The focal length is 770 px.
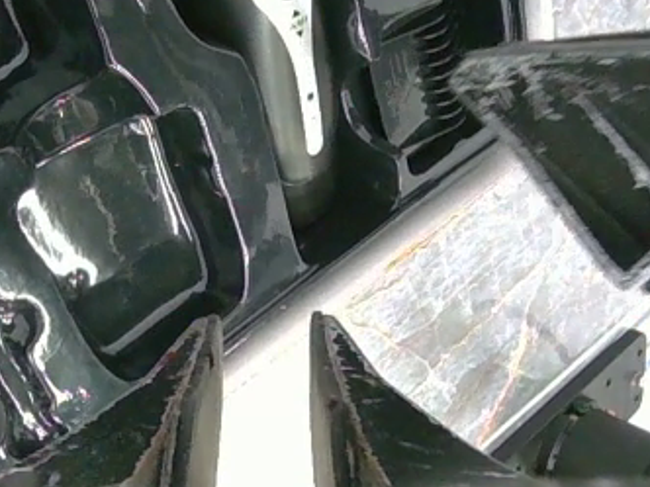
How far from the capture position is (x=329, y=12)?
22.0 cm

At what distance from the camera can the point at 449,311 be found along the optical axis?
38.7 cm

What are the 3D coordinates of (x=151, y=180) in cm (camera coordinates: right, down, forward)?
(-4.5, -1.6, 19.5)

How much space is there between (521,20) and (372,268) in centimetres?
10.0

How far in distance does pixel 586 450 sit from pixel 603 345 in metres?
0.085

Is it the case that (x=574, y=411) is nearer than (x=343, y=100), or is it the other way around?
(x=343, y=100)

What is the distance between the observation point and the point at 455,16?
25.5cm

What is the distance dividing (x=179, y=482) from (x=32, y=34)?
111mm

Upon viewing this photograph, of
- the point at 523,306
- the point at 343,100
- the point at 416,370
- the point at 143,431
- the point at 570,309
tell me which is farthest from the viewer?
the point at 570,309

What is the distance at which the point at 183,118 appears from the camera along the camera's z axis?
0.630ft

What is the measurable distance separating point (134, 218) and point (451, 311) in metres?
0.228

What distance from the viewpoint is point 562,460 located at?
467 mm

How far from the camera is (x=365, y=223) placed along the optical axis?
248mm

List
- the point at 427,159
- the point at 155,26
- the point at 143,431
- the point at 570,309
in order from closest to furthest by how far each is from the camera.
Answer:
the point at 143,431 < the point at 155,26 < the point at 427,159 < the point at 570,309

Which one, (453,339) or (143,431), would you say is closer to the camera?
(143,431)

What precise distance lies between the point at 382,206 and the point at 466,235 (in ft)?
0.452

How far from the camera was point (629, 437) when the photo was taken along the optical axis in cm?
46.0

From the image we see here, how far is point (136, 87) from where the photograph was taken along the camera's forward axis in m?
0.180

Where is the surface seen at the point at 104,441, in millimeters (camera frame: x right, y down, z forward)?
(-25, 23, 86)

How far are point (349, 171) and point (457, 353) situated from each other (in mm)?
182

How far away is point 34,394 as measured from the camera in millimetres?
179

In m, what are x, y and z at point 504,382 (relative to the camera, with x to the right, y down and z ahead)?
(0.101, 0.079, 0.444)

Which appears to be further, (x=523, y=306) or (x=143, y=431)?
(x=523, y=306)
